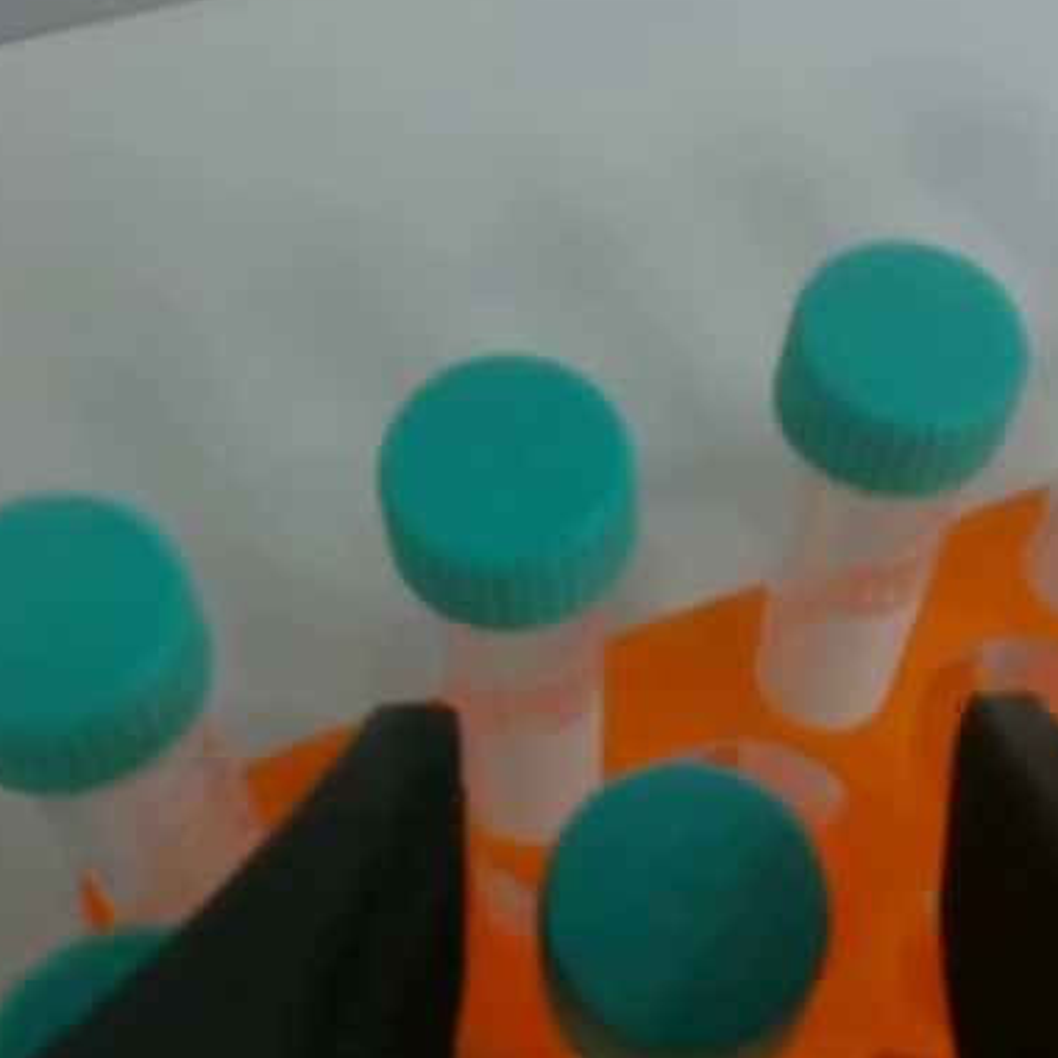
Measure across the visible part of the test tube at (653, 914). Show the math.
True size: about 1.8 cm
Edge pixels: (544, 914), (828, 914)
Apparent size = 828 - 544 = 284 px
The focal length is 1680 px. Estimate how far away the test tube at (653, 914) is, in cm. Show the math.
Distance = focal length * true size / apparent size = 1680 * 1.8 / 284 = 10.6 cm
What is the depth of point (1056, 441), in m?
0.271
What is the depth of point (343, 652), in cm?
24.5
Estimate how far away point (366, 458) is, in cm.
26.3
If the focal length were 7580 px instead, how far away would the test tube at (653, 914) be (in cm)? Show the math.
Distance = focal length * true size / apparent size = 7580 * 1.8 / 284 = 48.0 cm
